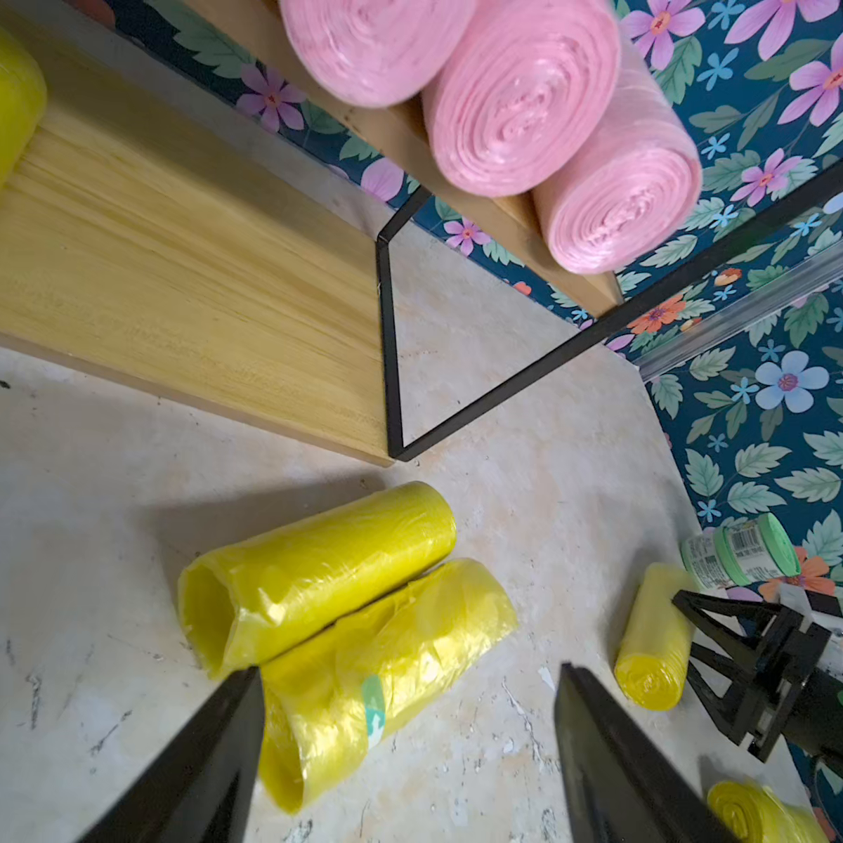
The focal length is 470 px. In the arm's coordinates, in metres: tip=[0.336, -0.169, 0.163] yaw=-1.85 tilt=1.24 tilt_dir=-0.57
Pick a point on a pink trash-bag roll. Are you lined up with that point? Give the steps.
Pink trash-bag roll: pixel (621, 194)
Going straight down, the gripper lands at: (174, 752)
Offset right in the image: about 0.033 m
Offset up in the image: about 0.132 m
Image right, in the arm's axes = (cos(yaw), sin(yaw)) = (cos(-1.85), sin(-1.85)) = (-0.276, -0.961)
Image up, in the arm's axes = (-sin(yaw), cos(yaw)) = (0.961, -0.276)
Move = offset right * image right + offset up * image up = 0.033 * (-0.276, -0.961) + 0.132 * (0.961, -0.276) = (0.118, -0.068) m
Target = tip + move = (0.336, -0.169) + (0.118, -0.068) = (0.454, -0.237) m
Length of the move = sqrt(0.118^2 + (-0.068)^2) = 0.136 m
Lined up (within 0.02 m)? 0.136 >= 0.02, so no
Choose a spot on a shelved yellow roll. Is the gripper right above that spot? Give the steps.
Shelved yellow roll: pixel (654, 648)
Going straight down, the gripper lands at: (174, 752)
Offset right in the image: about 0.349 m
Offset up in the image: about 0.085 m
Image right, in the arm's axes = (cos(yaw), sin(yaw)) = (cos(-1.85), sin(-1.85)) = (-0.276, -0.961)
Image up, in the arm's axes = (-sin(yaw), cos(yaw)) = (0.961, -0.276)
Move = offset right * image right + offset up * image up = 0.349 * (-0.276, -0.961) + 0.085 * (0.961, -0.276) = (-0.015, -0.359) m
Target = tip + move = (0.336, -0.169) + (-0.015, -0.359) = (0.321, -0.528) m
Length of the move = sqrt((-0.015)^2 + (-0.359)^2) = 0.359 m
Lined up (within 0.02 m)? 0.359 >= 0.02, so no
